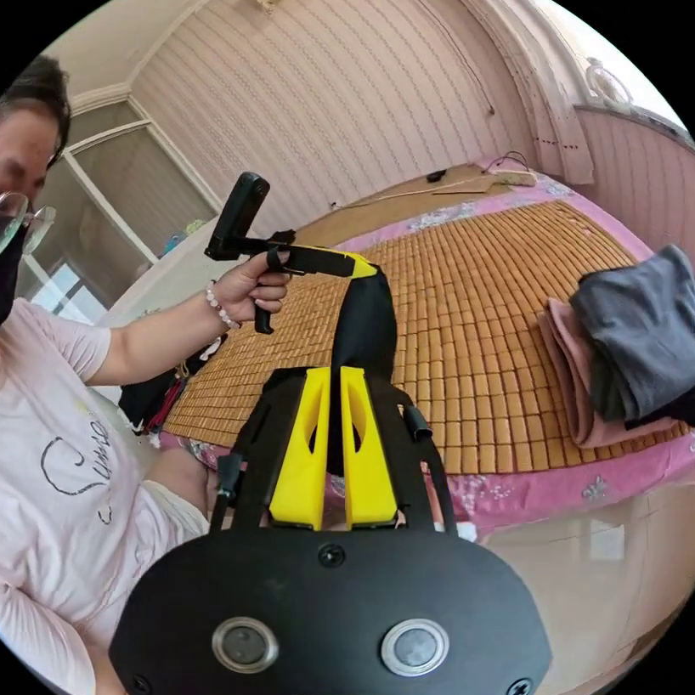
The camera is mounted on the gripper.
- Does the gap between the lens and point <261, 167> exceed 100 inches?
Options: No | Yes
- No
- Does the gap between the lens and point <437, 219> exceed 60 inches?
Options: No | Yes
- No
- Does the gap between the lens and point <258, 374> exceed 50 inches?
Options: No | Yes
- No
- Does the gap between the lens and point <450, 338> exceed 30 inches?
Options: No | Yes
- No
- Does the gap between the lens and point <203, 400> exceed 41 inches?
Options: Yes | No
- No
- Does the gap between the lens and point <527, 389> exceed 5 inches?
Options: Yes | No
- Yes
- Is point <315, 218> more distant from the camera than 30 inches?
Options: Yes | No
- Yes
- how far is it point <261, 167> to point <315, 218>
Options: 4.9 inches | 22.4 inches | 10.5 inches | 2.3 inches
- 22.4 inches
